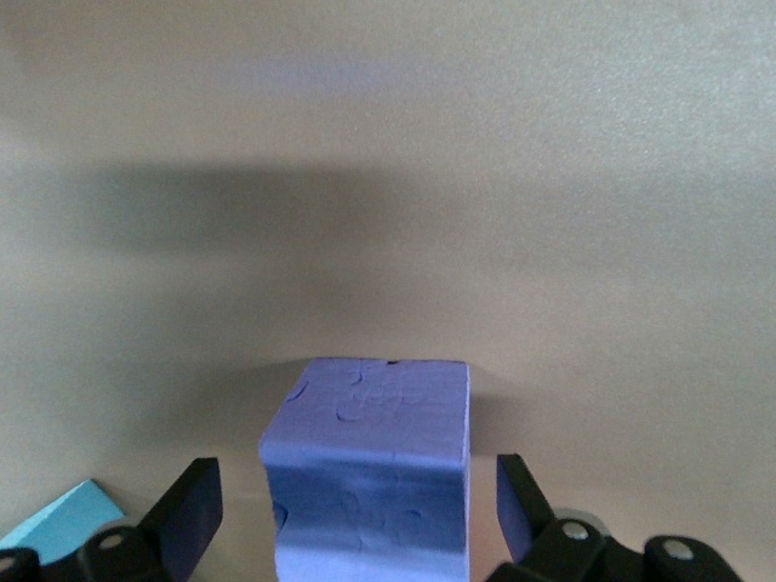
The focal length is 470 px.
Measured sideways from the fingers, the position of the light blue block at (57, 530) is 13.1 centimeters left.
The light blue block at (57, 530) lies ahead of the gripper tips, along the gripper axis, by 3.1 centimeters.
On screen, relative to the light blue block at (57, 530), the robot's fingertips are higher.
